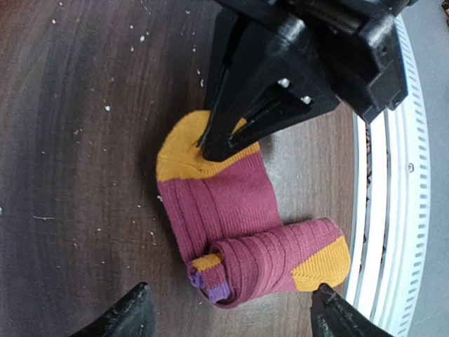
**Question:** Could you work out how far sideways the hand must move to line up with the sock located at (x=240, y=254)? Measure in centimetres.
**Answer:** right: 0.4

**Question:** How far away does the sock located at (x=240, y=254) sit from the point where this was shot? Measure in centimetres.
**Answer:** 12.5

